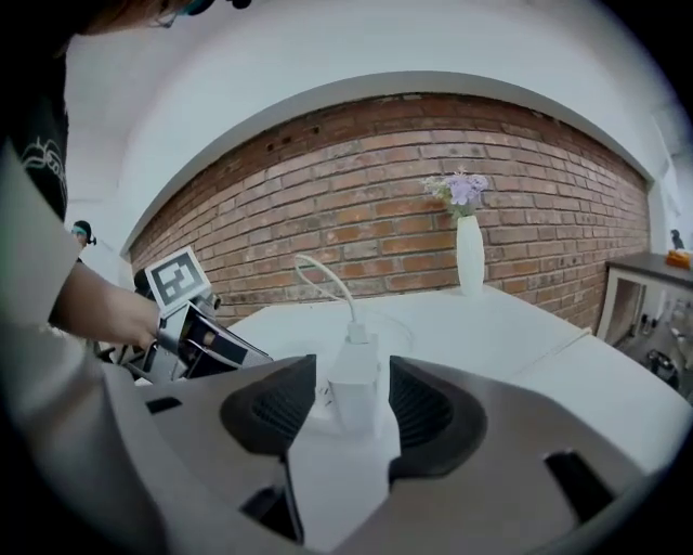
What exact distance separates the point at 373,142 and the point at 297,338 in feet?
2.063

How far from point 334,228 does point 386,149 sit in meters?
0.322

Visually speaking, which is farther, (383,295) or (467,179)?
(383,295)

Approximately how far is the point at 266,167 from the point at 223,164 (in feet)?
0.950

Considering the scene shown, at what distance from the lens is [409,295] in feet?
1.659

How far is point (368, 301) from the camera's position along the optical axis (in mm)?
509

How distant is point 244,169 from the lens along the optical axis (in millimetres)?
560

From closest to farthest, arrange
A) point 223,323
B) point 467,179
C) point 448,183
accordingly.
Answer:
point 467,179, point 448,183, point 223,323

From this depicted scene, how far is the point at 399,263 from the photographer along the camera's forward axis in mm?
512

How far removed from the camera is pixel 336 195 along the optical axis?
51.2 centimetres

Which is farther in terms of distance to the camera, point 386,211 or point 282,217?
point 282,217

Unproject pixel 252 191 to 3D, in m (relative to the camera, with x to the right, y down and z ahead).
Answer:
(-0.388, -0.347, 0.568)

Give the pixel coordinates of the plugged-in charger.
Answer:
[355,382]

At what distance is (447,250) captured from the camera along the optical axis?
0.475m

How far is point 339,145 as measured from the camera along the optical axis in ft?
1.573

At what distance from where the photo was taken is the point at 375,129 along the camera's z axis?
1.467 ft

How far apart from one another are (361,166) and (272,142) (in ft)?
1.290

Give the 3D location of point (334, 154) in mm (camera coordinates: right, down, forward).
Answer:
(-49, -422, 488)
